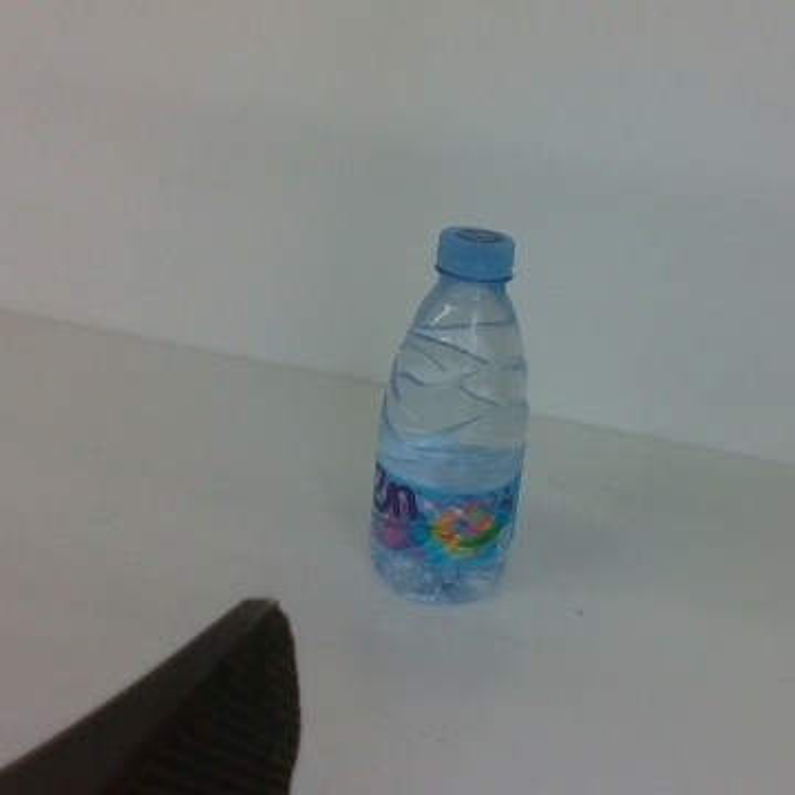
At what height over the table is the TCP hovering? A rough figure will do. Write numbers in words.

Twenty centimetres

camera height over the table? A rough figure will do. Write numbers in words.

Twenty-seven centimetres

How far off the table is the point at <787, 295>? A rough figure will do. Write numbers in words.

Twelve centimetres

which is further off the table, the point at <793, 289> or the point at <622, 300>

The point at <793, 289>

